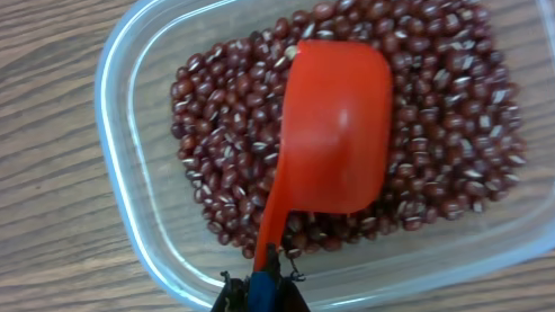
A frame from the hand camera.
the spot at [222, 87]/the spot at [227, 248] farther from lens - The spot at [227, 248]
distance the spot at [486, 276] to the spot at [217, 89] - 16.3 centimetres
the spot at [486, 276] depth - 18.6 centimetres
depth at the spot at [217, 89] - 15.0 centimetres
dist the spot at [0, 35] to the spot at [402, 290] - 25.2 centimetres
